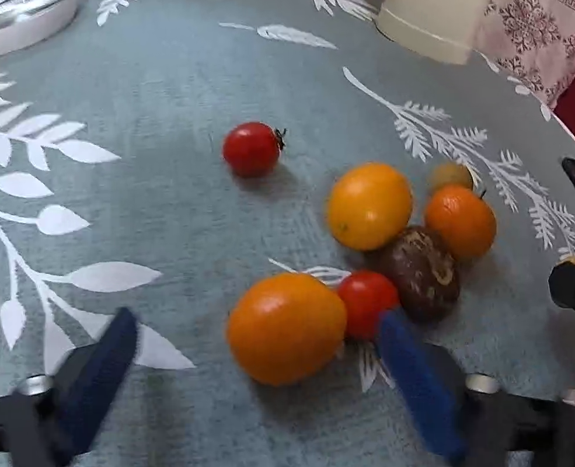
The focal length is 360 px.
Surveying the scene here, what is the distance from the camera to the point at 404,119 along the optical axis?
24.6cm

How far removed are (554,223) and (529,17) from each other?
68.4 centimetres

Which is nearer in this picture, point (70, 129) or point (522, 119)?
point (70, 129)

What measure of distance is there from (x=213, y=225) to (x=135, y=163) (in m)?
0.061

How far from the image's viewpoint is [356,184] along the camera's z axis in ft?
0.513

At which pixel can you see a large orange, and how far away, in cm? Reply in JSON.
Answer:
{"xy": [286, 328], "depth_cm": 10.7}

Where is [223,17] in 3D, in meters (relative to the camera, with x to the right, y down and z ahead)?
(-0.062, -0.222, 0.317)

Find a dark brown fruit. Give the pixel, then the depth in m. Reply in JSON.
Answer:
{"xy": [421, 273], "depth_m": 0.141}

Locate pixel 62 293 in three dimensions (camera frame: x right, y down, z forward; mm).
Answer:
(-95, 27, 130)

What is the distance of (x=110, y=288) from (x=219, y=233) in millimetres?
56

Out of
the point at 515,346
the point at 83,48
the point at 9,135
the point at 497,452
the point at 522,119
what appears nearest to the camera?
the point at 497,452

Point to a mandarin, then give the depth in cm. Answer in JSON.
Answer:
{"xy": [460, 215], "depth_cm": 15.8}

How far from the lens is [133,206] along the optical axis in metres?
0.165

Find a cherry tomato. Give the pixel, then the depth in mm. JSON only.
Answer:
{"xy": [368, 302], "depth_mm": 130}

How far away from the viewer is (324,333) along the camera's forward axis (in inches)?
4.42

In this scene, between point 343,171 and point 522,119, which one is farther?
point 522,119

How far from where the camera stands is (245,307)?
11.3 cm

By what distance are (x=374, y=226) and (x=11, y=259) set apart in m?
0.168

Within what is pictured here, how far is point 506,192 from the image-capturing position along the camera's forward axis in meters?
0.221

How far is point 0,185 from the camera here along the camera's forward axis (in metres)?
0.155

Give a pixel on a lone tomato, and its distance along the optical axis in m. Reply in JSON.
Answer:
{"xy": [253, 149], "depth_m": 0.176}

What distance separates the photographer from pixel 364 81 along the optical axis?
27.1 cm
